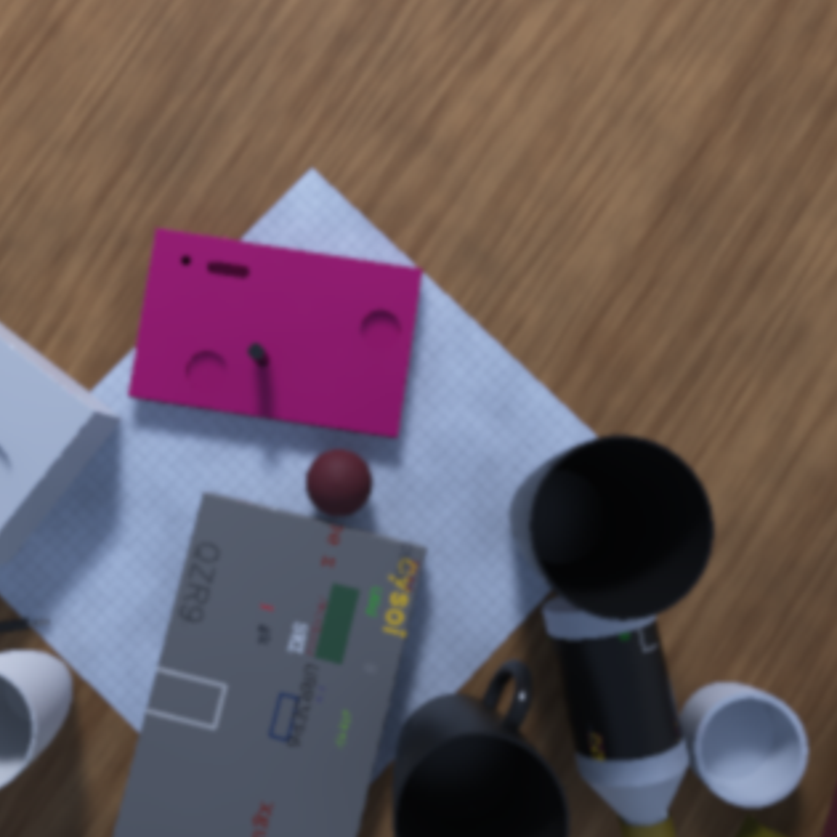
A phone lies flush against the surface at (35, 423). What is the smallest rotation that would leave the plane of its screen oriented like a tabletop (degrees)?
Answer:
0°
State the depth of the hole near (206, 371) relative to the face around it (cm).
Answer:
0.4 centimeters
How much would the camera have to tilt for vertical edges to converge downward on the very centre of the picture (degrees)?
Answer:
7°
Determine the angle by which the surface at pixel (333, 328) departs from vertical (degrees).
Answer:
90°
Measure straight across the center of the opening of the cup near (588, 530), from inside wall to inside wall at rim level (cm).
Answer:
8.7 centimeters
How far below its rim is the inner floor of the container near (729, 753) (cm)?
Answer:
2.8 centimeters
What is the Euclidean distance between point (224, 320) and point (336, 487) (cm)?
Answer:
13.0 centimeters
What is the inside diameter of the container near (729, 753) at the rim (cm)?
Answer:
6.0 centimeters
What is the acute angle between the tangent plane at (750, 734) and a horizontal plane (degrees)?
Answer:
0°
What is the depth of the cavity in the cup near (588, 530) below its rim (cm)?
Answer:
11.9 centimeters
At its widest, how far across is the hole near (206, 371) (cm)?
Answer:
2.6 centimeters
